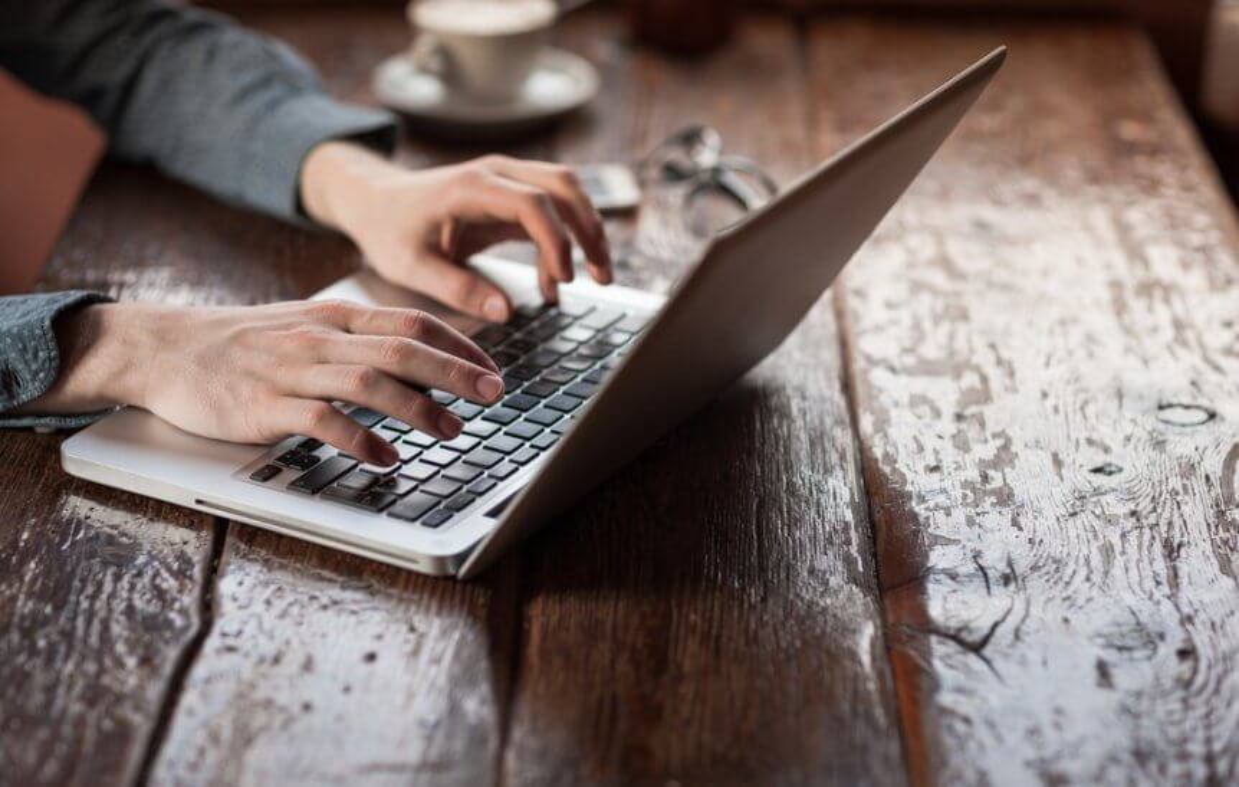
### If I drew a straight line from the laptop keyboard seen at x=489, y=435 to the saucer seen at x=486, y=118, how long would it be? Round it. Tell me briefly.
That's roughly 40 cm.

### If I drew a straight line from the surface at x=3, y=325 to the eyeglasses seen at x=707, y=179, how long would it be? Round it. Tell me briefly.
That's roughly 41 cm.

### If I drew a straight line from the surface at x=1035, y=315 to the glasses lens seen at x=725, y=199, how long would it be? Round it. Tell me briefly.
That's roughly 21 cm.

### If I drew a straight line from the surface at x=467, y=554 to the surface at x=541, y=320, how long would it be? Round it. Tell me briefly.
That's roughly 19 cm.

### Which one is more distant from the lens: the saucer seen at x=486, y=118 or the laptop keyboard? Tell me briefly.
The saucer sits farther back.

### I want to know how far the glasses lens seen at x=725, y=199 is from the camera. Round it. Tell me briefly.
I'd estimate 120 cm.

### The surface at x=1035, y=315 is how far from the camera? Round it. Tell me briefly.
Maybe 106 cm.

